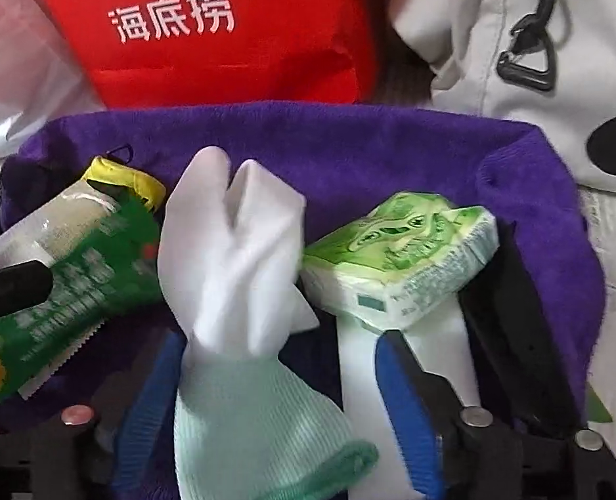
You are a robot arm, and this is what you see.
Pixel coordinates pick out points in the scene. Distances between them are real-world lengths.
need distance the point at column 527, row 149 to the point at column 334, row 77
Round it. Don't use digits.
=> Twelve centimetres
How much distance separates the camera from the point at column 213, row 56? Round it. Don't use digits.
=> Twenty-three centimetres
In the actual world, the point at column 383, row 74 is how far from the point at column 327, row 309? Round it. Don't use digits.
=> Twenty centimetres
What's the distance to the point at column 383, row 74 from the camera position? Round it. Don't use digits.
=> Twenty-seven centimetres
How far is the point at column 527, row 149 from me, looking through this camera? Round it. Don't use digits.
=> Eighteen centimetres
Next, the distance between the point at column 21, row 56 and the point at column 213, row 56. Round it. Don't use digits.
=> Eighteen centimetres
